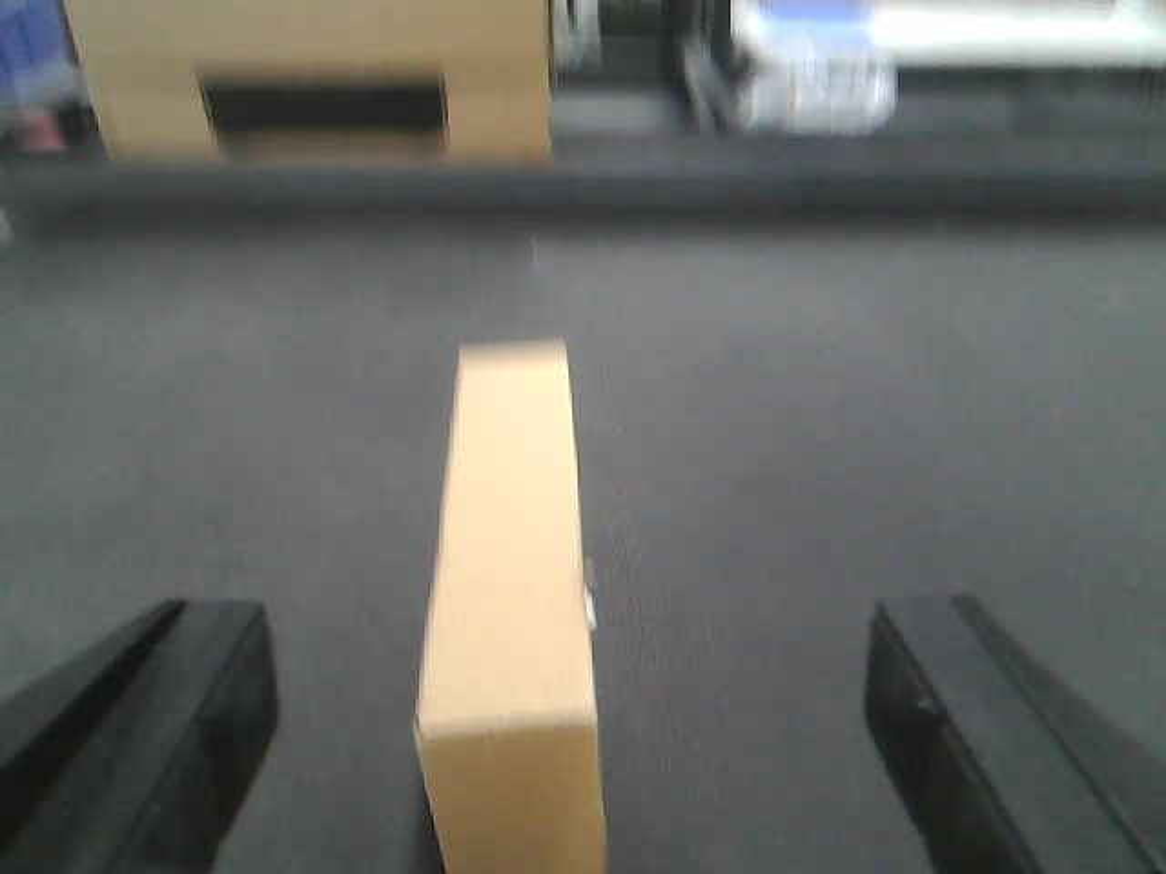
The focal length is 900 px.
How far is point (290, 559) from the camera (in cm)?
53.5
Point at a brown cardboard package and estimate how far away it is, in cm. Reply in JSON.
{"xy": [507, 723], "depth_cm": 26.7}
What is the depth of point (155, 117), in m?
0.965
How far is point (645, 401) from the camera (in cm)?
67.4
